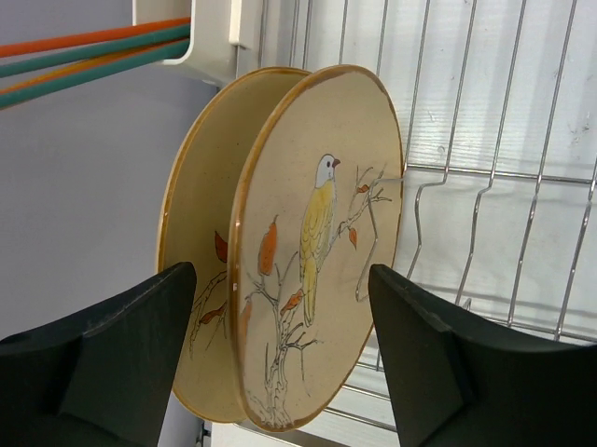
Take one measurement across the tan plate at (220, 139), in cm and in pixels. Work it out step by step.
Real span: about 14.9 cm
Opposite edges: (187, 407), (246, 75)
Apparent span = sqrt((246 - 187)^2 + (407 - 75)^2) = 337 px
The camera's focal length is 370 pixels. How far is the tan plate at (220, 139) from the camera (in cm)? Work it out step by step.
Distance = focal length * real span / apparent span = 370 * 14.9 / 337 = 16.4 cm
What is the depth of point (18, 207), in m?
0.21
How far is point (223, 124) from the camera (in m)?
0.15
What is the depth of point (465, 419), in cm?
6.9
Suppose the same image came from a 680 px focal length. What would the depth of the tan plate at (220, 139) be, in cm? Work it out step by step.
Distance = focal length * real span / apparent span = 680 * 14.9 / 337 = 30.1 cm
